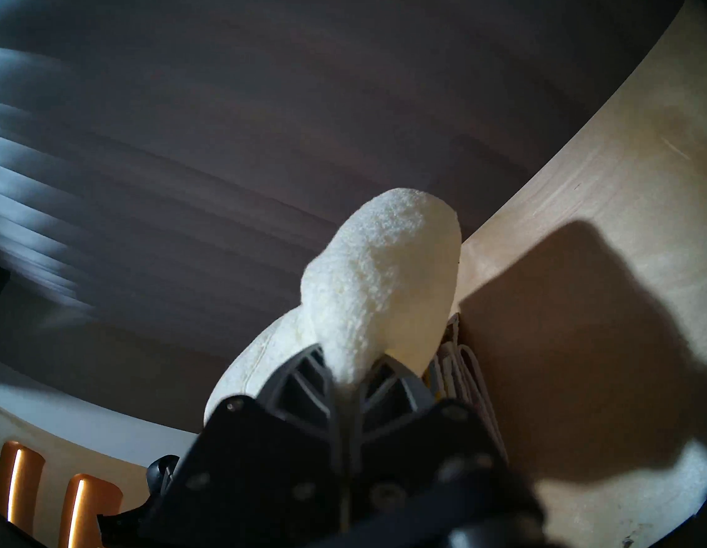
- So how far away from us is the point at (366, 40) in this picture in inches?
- 23.8 in.
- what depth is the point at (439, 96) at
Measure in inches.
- 27.6 in.
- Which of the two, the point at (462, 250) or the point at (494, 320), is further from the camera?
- The point at (462, 250).
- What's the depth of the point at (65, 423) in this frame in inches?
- 44.5 in.
